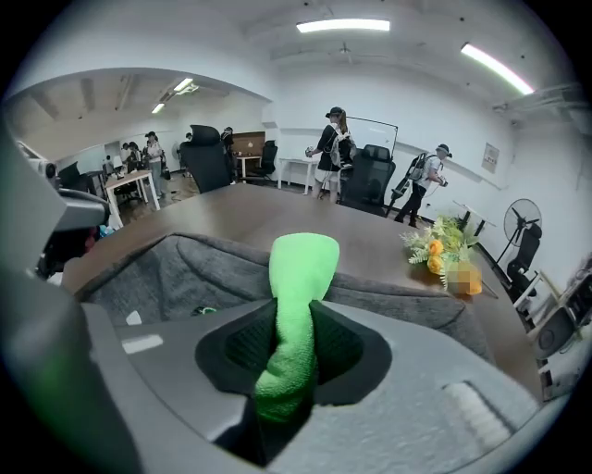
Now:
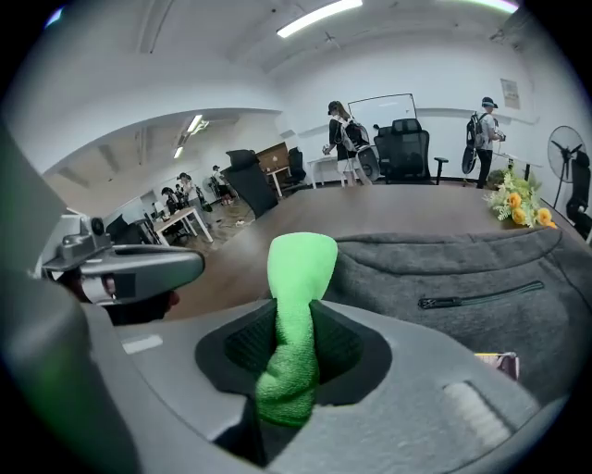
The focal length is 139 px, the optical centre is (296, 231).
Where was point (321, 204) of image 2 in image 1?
[242, 200]
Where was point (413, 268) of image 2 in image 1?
[216, 277]
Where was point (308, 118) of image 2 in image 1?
[296, 116]
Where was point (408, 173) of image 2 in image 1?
[365, 196]
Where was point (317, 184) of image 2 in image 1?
[283, 183]
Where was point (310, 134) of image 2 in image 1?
[292, 132]
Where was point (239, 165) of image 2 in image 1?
[199, 141]
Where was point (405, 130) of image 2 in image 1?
[375, 156]
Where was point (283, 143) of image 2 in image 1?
[263, 133]
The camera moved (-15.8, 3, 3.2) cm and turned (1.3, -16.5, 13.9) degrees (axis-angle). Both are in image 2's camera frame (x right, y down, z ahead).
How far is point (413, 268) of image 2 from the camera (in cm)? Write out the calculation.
In image 1: (216, 277)
Lens distortion: too large to triangulate
Depth by eye ≈ 12.4 cm
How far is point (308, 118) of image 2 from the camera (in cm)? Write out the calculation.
In image 1: (296, 116)
Lens distortion: too large to triangulate
Depth by eye ≈ 261.2 cm
